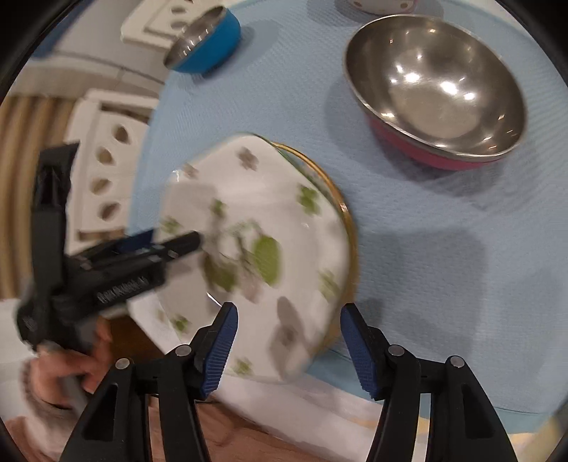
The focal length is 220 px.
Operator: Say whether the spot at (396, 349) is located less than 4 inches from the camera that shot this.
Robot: Yes
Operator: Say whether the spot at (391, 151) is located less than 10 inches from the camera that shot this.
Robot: Yes
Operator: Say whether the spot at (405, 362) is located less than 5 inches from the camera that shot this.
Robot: Yes
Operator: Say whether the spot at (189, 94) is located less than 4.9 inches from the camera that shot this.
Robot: No
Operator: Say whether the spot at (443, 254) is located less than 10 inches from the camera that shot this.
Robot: Yes
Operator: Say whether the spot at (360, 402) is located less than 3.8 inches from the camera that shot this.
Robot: No
